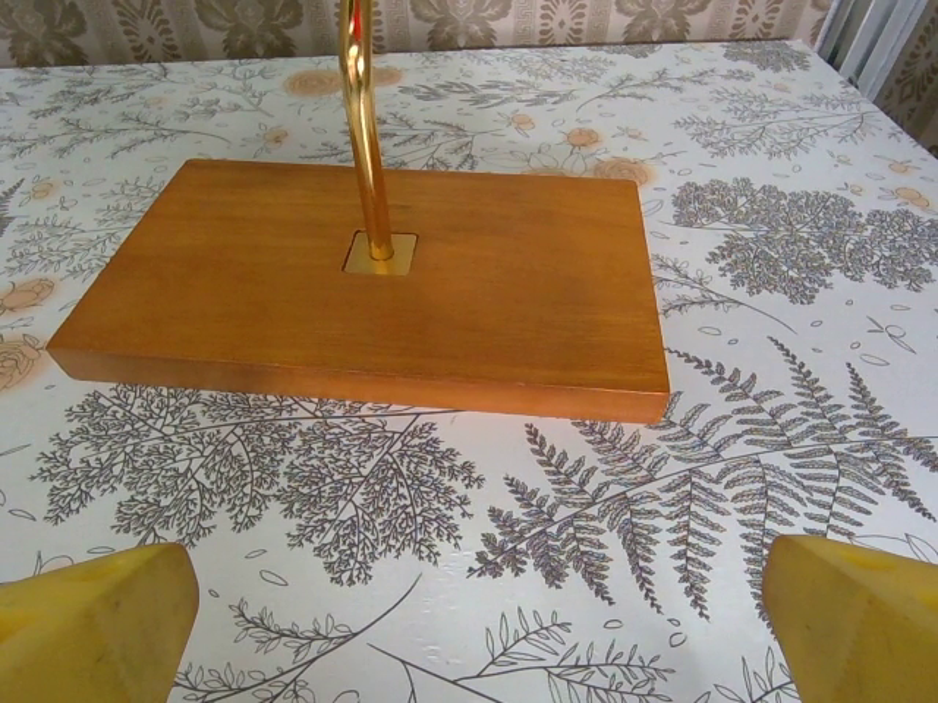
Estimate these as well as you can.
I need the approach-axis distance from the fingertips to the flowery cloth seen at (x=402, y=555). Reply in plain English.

The along-axis distance from the fingertips to the flowery cloth seen at (x=402, y=555) works out to 5.6 cm.

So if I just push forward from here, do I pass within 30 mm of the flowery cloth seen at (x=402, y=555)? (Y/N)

N.

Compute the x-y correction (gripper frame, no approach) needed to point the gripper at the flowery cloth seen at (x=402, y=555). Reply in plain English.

To center the flowery cloth seen at (x=402, y=555) on the tool axis, the gripper moves 2.1 cm to the left and 5.2 cm down.

